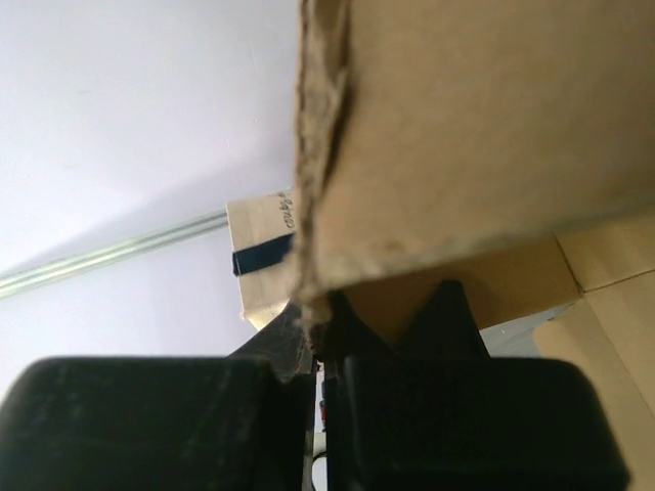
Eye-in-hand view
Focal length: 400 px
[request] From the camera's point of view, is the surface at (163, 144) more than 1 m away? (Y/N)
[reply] N
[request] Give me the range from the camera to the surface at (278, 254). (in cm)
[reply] 49.4 cm
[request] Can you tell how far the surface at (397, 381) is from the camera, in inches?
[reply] 1.3 in
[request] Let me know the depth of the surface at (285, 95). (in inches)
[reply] 25.1 in
